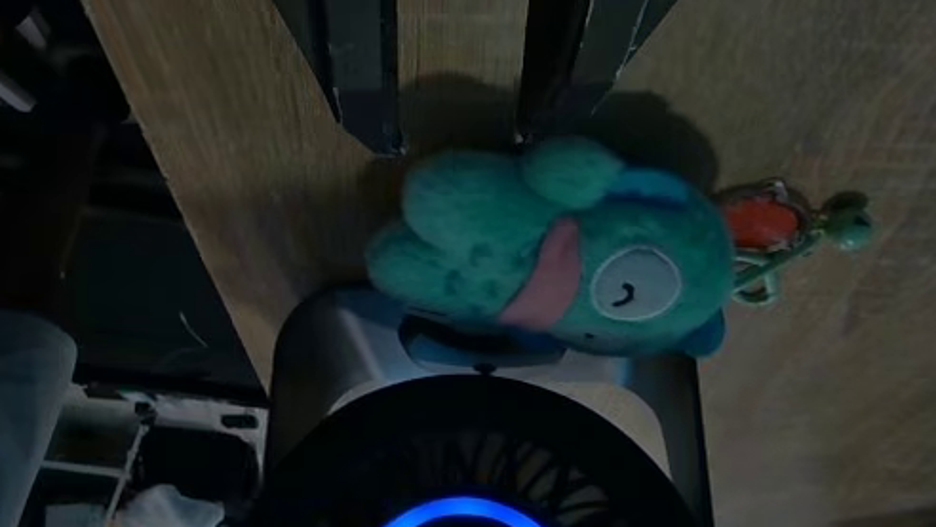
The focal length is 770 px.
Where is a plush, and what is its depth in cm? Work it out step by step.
Pixel: (564, 253)
Endpoints: (401, 204), (734, 277)
Span in the image = sqrt((734 - 401)^2 + (277 - 204)^2) = 341 px
Physical span ≈ 9.2 cm
Distance from the camera = focal length * physical span / span in the image = 770 * 9.2 / 341 = 20.8 cm
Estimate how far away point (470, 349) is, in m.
0.253
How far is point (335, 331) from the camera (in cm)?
28.1
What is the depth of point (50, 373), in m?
0.913
